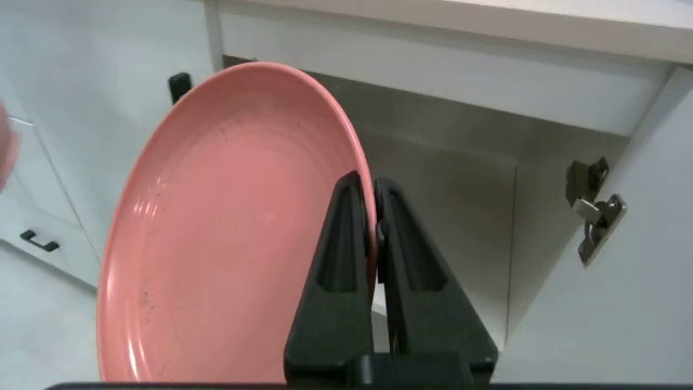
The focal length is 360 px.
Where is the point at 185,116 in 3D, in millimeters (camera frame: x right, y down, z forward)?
(-76, -39, 172)

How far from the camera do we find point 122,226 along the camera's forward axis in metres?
0.182

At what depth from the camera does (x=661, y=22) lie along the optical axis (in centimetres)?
17.5

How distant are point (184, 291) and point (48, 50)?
1.488 ft

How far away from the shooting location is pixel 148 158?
17.9 centimetres

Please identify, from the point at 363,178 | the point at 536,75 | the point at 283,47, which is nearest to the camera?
the point at 363,178

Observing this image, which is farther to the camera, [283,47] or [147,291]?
[283,47]

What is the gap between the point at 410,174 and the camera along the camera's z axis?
2.271ft

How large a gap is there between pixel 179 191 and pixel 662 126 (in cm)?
28.5

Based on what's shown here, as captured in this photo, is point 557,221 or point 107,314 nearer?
point 107,314

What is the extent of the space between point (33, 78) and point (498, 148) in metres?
0.796

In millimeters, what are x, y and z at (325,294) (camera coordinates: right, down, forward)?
(-4, 21, 76)

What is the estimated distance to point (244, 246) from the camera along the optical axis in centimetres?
16.0

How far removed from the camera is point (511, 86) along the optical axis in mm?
234

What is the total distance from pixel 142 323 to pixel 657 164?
1.004ft

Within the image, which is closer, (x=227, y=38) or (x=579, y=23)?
(x=579, y=23)

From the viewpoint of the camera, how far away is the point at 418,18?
22.6cm

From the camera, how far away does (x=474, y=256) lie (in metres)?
0.525

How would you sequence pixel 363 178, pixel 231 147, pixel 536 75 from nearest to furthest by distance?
pixel 363 178, pixel 231 147, pixel 536 75

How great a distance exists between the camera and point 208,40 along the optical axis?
0.319 m

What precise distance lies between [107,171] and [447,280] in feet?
1.947

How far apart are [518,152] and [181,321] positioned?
71.4 centimetres

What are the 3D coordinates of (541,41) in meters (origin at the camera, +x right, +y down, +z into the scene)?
(0.119, -0.092, 0.206)
